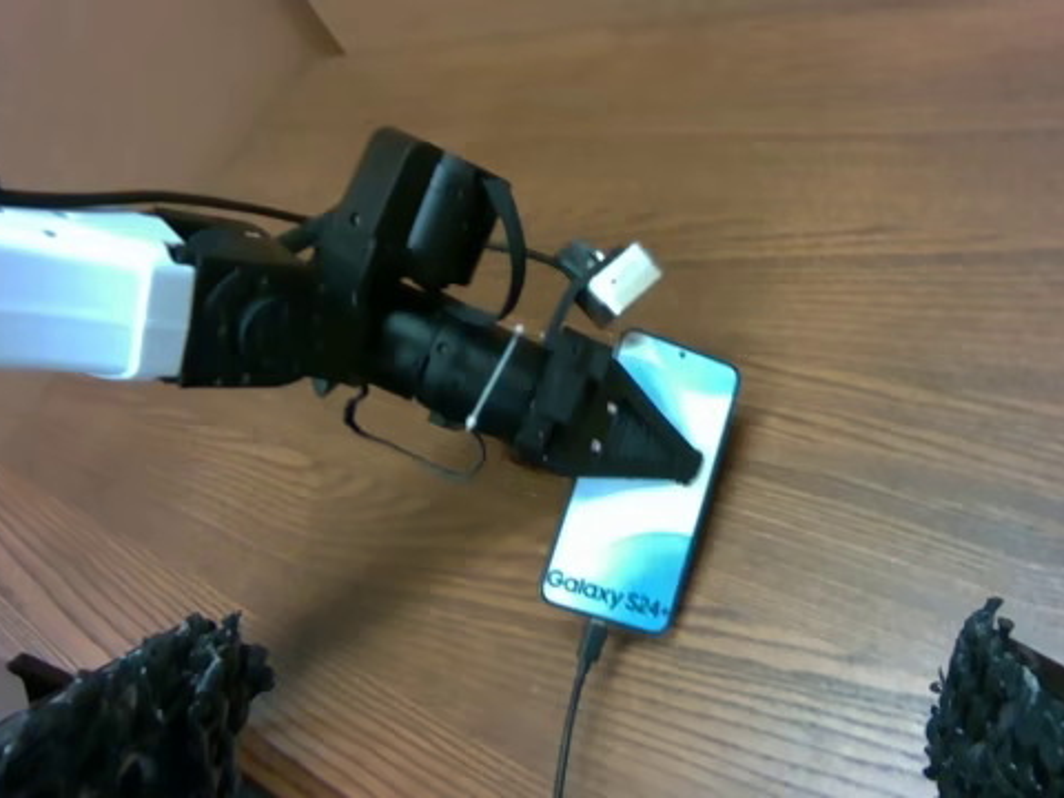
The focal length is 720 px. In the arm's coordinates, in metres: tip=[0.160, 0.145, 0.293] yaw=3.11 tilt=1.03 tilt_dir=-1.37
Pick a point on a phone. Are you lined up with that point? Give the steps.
Phone: at (619, 557)
Going straight down, the gripper lands at: (834, 792)
Error right in the image ≈ -0.092 m
Error up in the image ≈ 0.111 m
Image right, in the arm's axes = (cos(yaw), sin(yaw)) = (cos(3.11), sin(3.11)) = (-1.000, 0.032)
Image up, in the arm's axes = (-sin(yaw), cos(yaw)) = (-0.032, -1.000)
Move = error right × image right + error up × image up = -0.092 × (-1.000, 0.032) + 0.111 × (-0.032, -1.000) = (0.088, -0.114) m
Target = tip + move = (0.160, 0.145) + (0.088, -0.114) = (0.248, 0.031) m
Length of the move = √(0.088² + (-0.114)²) = 0.144 m
Lined up (within 0.02 m)? 0.144 ≥ 0.02, so no
